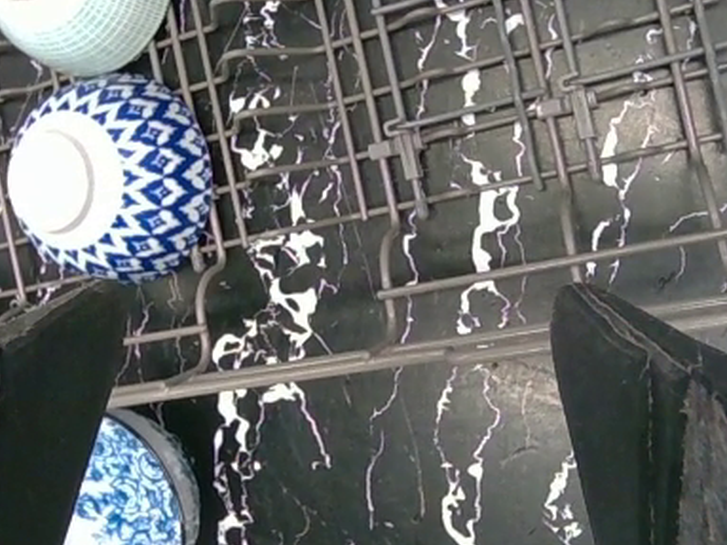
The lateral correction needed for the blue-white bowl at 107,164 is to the left.
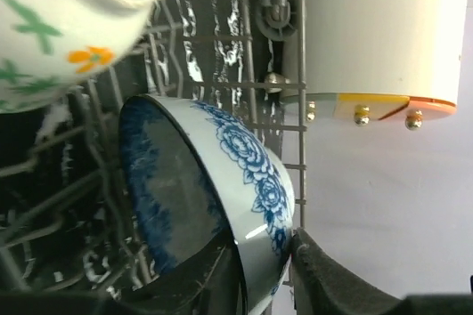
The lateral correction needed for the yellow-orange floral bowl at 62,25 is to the left.
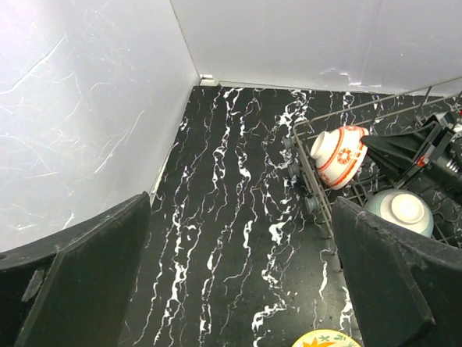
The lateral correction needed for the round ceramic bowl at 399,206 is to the right.
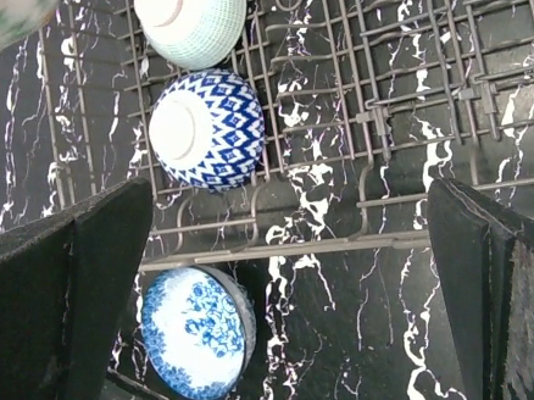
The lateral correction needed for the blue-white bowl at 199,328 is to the left.
